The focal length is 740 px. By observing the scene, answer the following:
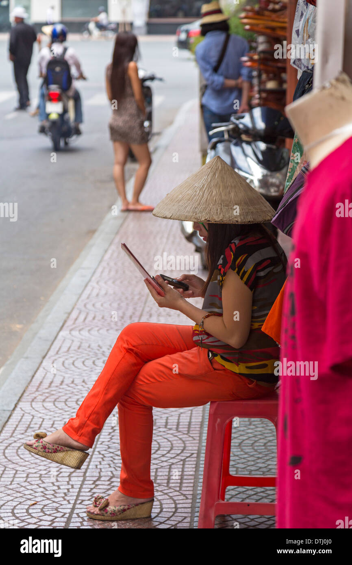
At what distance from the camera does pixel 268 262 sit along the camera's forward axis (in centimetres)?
275

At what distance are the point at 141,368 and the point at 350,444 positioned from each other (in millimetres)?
1419

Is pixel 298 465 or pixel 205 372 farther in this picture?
pixel 205 372

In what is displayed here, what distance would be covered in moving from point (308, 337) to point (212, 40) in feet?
22.6

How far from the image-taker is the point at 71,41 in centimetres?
3844

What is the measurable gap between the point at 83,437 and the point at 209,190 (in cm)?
107

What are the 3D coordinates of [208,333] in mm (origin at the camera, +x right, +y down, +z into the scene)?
(127, 199, 2857)

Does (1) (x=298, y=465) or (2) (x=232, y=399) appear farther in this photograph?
(2) (x=232, y=399)

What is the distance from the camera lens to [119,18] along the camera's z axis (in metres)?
42.2

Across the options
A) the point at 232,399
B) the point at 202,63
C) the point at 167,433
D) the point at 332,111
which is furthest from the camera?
the point at 202,63

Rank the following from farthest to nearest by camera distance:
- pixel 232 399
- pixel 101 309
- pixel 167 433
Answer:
pixel 101 309
pixel 167 433
pixel 232 399

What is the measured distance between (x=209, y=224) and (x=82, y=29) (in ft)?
140

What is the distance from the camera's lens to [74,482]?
3383mm

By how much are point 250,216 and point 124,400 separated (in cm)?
87

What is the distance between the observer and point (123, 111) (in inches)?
315

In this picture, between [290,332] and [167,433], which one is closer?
[290,332]

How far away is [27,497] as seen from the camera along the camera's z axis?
323 centimetres

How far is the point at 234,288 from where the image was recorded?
2695mm

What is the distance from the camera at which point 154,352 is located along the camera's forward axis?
117 inches

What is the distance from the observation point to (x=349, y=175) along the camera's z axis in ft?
4.67

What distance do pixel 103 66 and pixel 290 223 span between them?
2552 centimetres

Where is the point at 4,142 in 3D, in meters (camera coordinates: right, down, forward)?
(-2.98, -2.44, 12.83)

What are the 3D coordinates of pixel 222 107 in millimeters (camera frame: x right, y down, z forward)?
(502, -1904, 8031)
